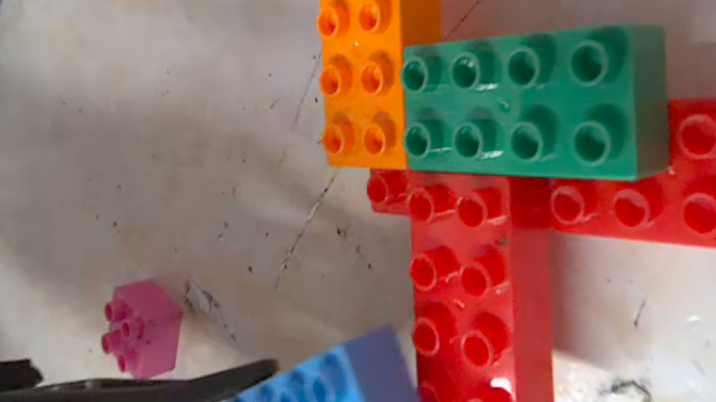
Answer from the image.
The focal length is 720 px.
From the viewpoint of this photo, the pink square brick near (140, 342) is 33.2 cm away.
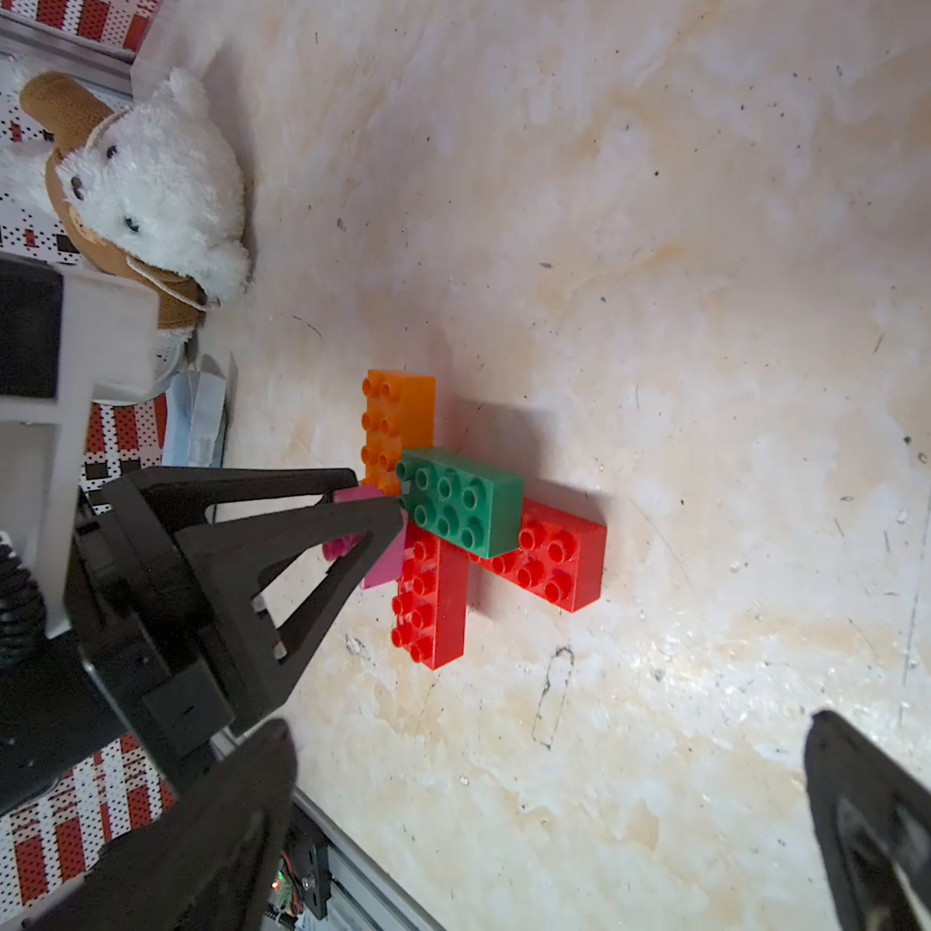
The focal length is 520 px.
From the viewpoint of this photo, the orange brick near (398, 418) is 24.9 cm away.
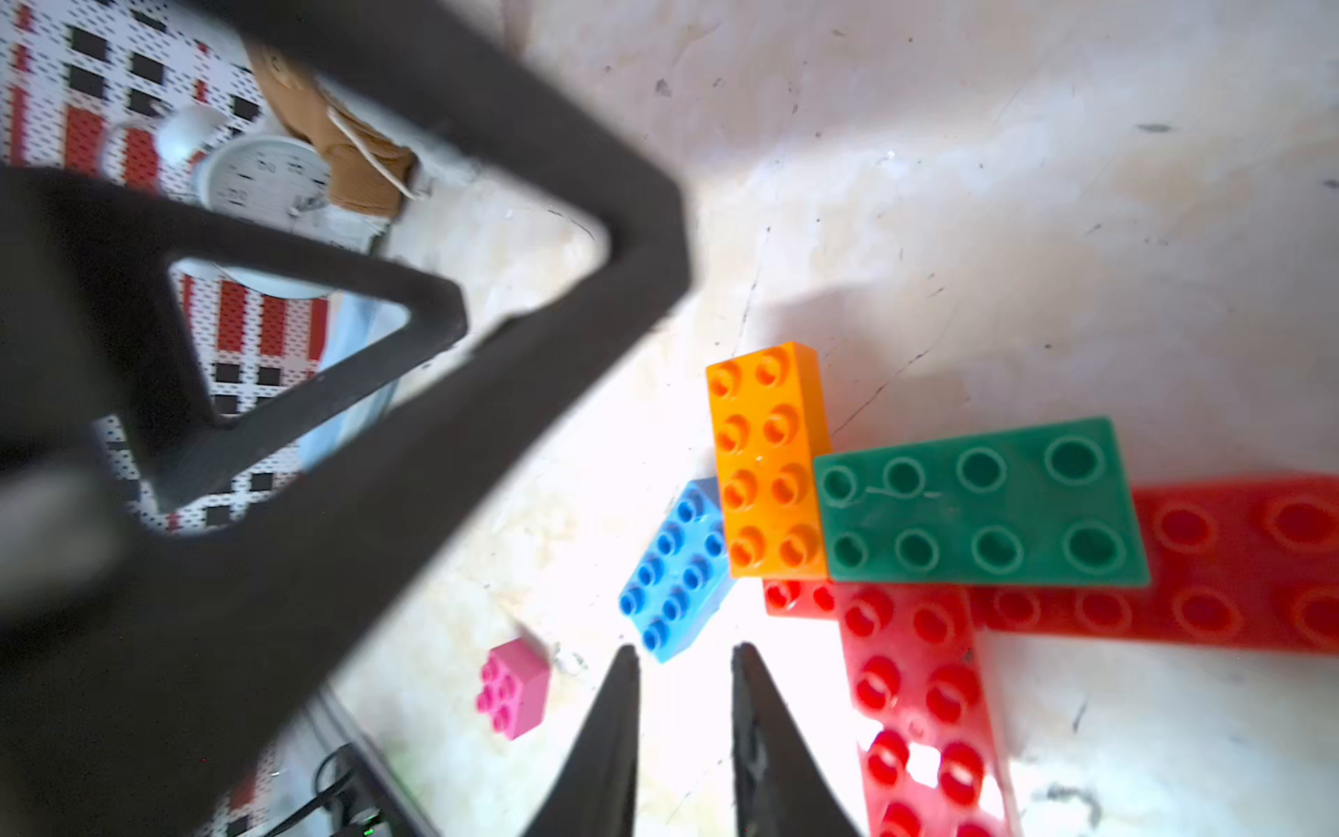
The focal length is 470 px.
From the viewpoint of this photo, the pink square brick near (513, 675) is 24.2 cm away.
